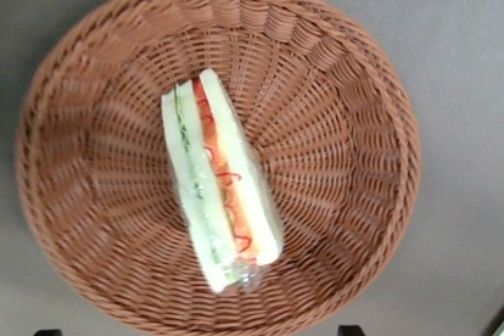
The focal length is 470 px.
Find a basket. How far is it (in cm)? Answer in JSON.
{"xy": [343, 124], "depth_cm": 37.8}
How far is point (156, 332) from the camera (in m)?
0.39
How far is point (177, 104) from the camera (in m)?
0.34
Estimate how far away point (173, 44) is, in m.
0.34
